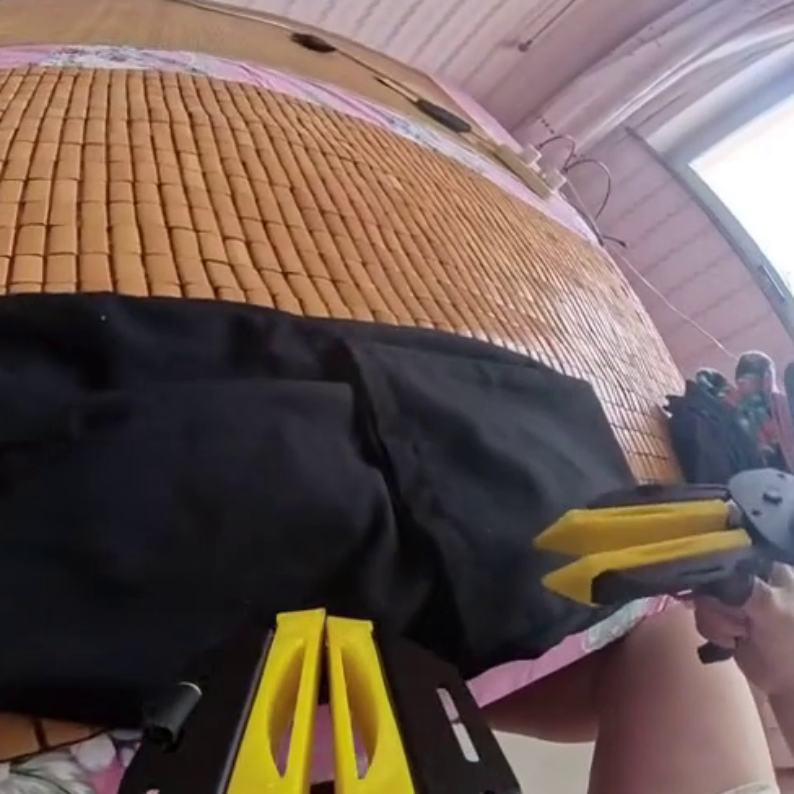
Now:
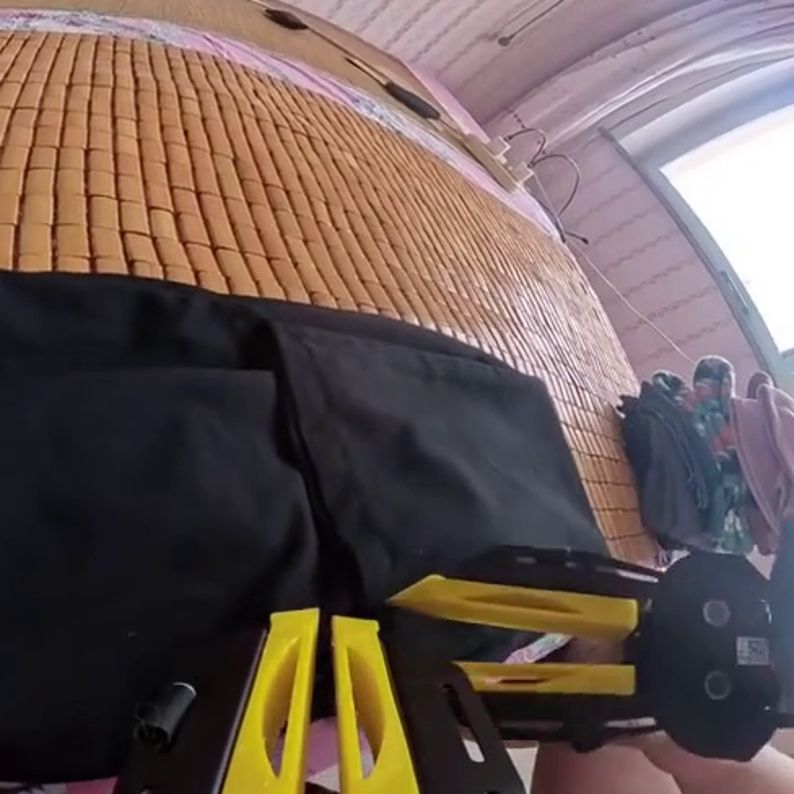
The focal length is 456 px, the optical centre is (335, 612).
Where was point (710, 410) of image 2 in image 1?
[753, 405]
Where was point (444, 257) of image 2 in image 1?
[490, 270]
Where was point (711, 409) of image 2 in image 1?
[754, 404]
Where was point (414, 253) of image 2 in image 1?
[461, 268]
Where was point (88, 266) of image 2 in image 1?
[179, 291]
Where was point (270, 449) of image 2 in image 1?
[354, 449]
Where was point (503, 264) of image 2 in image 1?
[545, 273]
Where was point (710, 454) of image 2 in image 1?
[755, 448]
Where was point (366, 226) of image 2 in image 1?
[416, 245]
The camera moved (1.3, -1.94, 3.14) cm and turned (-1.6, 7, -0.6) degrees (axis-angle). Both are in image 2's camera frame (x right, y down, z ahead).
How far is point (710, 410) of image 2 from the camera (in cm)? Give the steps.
Match in image 1: (753, 405)
Lens distortion: too large to triangulate
Depth ≈ 54.4 cm
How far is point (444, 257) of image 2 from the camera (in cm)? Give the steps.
Match in image 1: (490, 270)
Lens distortion: too large to triangulate
Depth ≈ 43.5 cm
